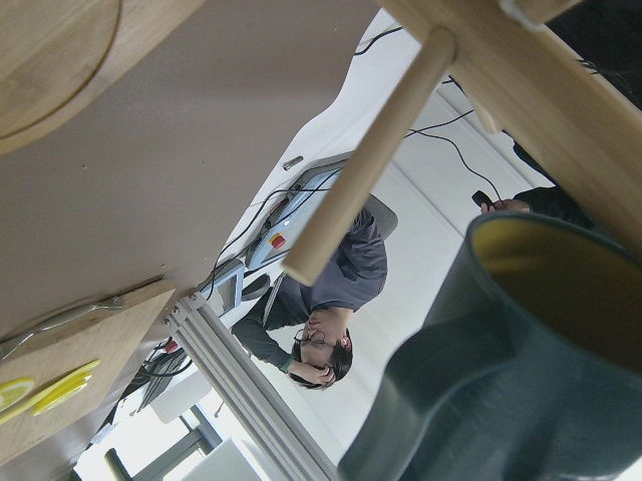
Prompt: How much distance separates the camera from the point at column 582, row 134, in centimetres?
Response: 12.1 cm.

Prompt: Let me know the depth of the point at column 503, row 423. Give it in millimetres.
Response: 123 mm.

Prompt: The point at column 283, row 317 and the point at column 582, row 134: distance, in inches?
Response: 65.5 in.

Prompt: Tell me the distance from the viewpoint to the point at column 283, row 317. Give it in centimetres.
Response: 174.4 cm.

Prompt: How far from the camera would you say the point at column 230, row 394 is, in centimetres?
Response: 56.4 cm.

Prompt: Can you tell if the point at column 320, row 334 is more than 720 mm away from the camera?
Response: Yes.

